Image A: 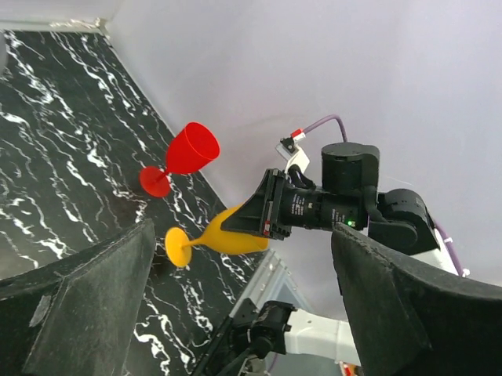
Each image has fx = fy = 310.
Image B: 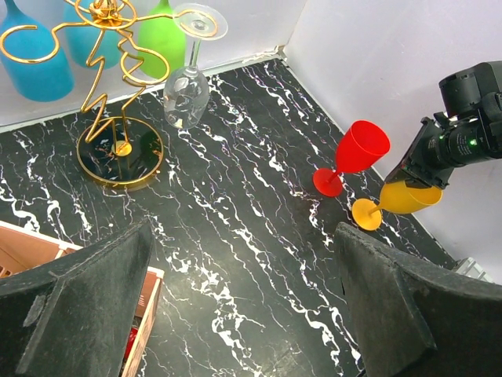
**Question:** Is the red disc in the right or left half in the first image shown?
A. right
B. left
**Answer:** B

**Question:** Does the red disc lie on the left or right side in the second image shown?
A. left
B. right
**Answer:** B

